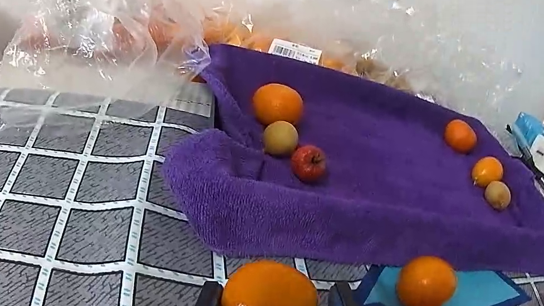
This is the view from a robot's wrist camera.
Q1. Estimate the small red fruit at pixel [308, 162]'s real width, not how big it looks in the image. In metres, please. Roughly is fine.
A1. 0.02 metres

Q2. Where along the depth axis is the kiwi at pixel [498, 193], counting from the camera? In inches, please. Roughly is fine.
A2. 11 inches

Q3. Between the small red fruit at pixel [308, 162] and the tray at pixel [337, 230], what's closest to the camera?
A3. the tray

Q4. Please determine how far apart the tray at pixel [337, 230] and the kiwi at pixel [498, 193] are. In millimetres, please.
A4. 206 millimetres

